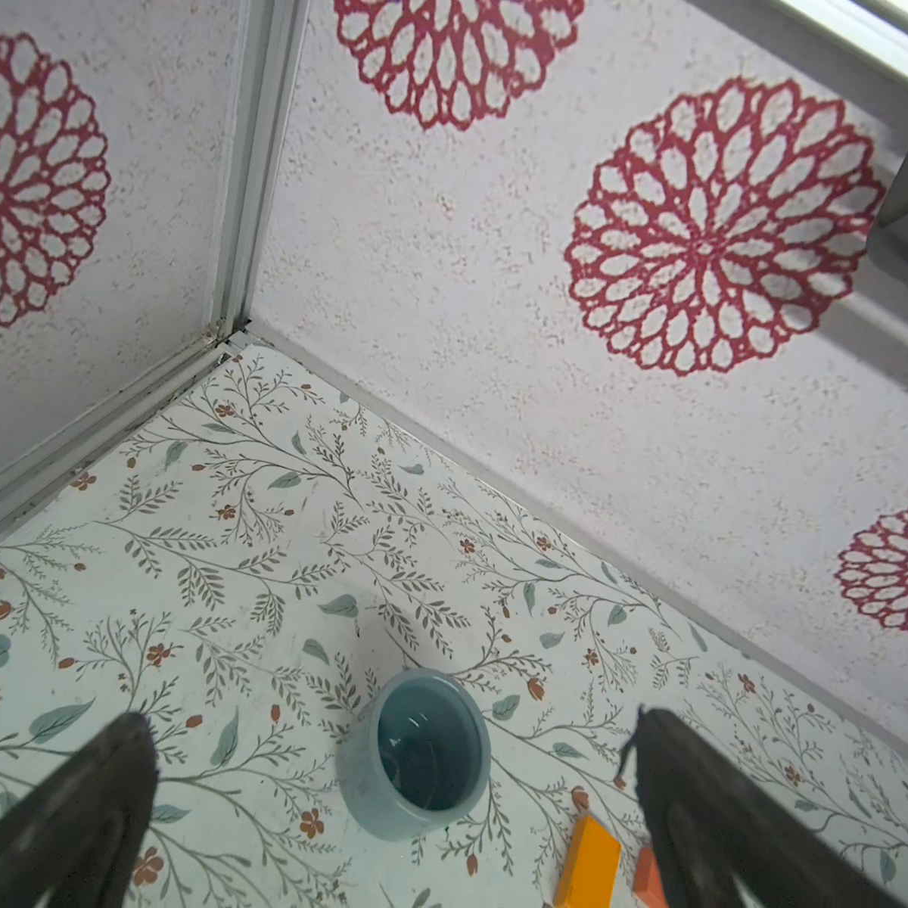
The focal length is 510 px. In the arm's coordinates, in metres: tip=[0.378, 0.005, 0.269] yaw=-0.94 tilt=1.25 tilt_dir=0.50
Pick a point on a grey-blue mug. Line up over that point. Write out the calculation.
Grey-blue mug: pixel (415, 745)
Where the gripper would land: (223, 891)
Offset right in the image: about 0.109 m
Offset up in the image: about 0.074 m
Image right, in the arm's axes = (cos(yaw), sin(yaw)) = (cos(-0.94), sin(-0.94)) = (0.590, -0.808)
Image up, in the arm's axes = (-sin(yaw), cos(yaw)) = (0.808, 0.590)
Move = offset right * image right + offset up * image up = 0.109 * (0.590, -0.808) + 0.074 * (0.808, 0.590) = (0.124, -0.044) m
New position = tip + move = (0.378, 0.005) + (0.124, -0.044) = (0.502, -0.039) m
Length of the move = sqrt(0.124^2 + (-0.044)^2) = 0.132 m
Lined up to begin with (within 0.02 m)? 0.132 >= 0.02, so no
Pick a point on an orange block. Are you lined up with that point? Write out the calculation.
Orange block: pixel (592, 862)
Where the gripper would land: (223, 891)
Offset right in the image: about 0.234 m
Offset up in the image: about 0.016 m
Image right, in the arm's axes = (cos(yaw), sin(yaw)) = (cos(-0.94), sin(-0.94)) = (0.590, -0.808)
Image up, in the arm's axes = (-sin(yaw), cos(yaw)) = (0.808, 0.590)
Move = offset right * image right + offset up * image up = 0.234 * (0.590, -0.808) + 0.016 * (0.808, 0.590) = (0.151, -0.180) m
New position = tip + move = (0.378, 0.005) + (0.151, -0.180) = (0.529, -0.175) m
Length of the move = sqrt(0.151^2 + (-0.180)^2) = 0.235 m
Lined up (within 0.02 m)? 0.235 >= 0.02, so no
